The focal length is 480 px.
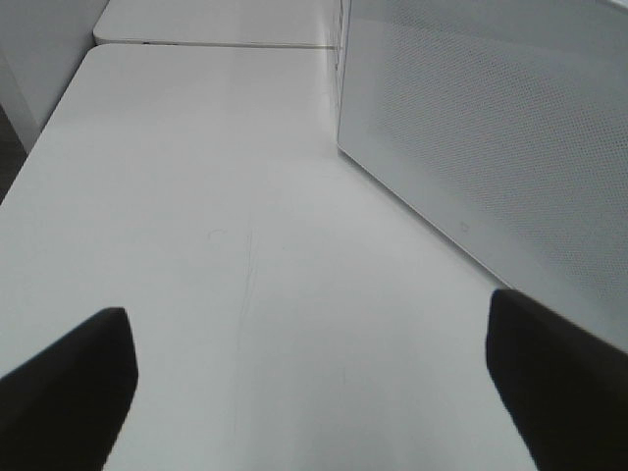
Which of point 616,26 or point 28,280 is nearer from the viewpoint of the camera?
point 616,26

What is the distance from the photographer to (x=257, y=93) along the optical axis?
2.040ft

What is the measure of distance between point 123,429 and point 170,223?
0.630 feet

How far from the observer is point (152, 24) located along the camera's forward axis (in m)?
0.74

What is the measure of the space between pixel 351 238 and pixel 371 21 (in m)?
0.20

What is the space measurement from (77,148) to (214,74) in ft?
0.67

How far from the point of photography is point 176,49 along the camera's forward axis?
68.9 cm

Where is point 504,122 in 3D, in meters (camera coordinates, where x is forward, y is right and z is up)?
(0.349, 0.138, 0.066)

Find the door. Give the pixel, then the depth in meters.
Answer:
(491, 147), 0.369 meters

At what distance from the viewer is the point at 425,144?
1.398 ft

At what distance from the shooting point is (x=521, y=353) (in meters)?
0.10

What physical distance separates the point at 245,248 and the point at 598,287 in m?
0.28

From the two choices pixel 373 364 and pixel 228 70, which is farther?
pixel 228 70

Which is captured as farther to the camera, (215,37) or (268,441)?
(215,37)

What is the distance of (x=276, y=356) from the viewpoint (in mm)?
381

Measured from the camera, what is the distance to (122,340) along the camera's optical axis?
11.3cm

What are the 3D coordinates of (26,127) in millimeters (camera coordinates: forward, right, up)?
(558, -325, 99)

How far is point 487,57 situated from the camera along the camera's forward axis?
0.34 metres
